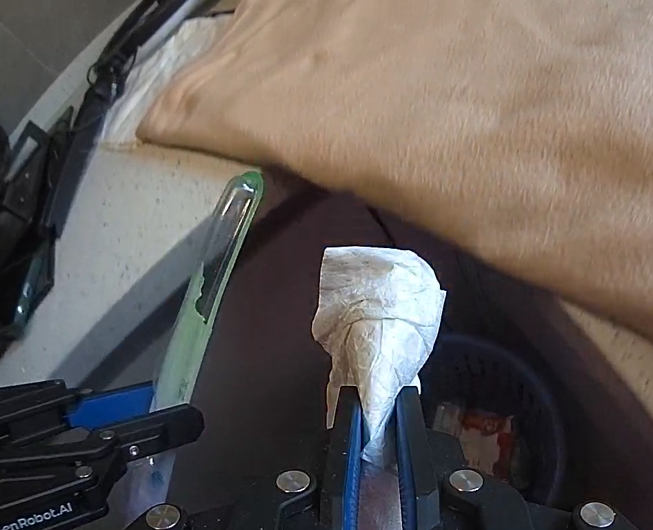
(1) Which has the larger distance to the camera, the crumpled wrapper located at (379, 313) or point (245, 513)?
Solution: crumpled wrapper located at (379, 313)
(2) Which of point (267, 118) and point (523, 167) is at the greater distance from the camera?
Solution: point (267, 118)
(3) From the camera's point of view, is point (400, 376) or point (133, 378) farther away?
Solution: point (133, 378)
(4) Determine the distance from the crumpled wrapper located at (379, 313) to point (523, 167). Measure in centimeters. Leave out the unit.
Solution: 8.3
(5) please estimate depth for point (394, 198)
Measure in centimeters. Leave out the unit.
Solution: 17.8
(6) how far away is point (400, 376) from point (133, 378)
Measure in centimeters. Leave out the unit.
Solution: 31.0
